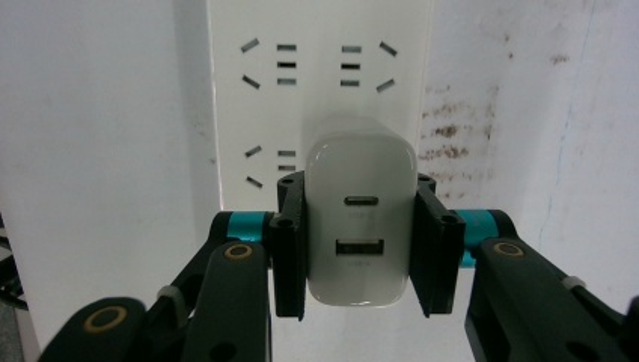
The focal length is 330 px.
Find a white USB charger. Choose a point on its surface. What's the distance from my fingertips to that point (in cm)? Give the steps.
Where the fingertips would meet: pixel (344, 199), depth ≈ 11.2 cm
White USB charger: pixel (360, 219), depth ≈ 9.3 cm
Forward = object depth − fingertip depth = 9.3 − 11.2 = -1.9 cm
Right of the fingertips ≈ 0.3 cm
Down from the fingertips ≈ 0.5 cm
Total distance = √(forward² + right² + down²) = √((-1.9)² + 0.3² + 0.5²) = 2.0 cm
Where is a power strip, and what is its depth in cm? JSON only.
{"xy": [317, 74], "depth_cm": 13.0}
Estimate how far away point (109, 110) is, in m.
0.163
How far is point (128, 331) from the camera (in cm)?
5.1
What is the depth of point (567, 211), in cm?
17.6
